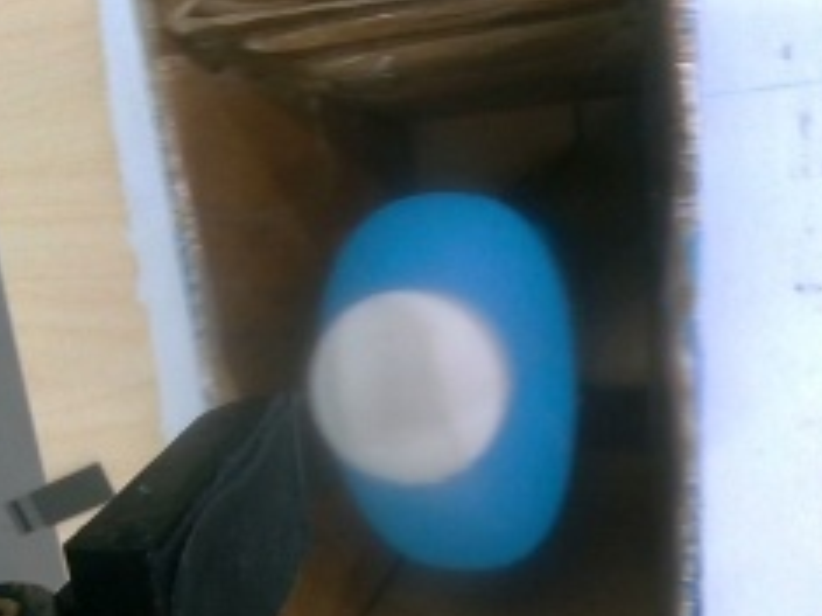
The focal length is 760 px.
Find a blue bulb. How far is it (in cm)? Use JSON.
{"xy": [442, 358], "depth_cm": 12.1}
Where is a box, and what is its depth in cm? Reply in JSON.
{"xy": [358, 85], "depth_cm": 21.9}
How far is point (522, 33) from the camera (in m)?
0.183
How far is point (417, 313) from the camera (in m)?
0.120
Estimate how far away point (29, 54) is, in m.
0.341
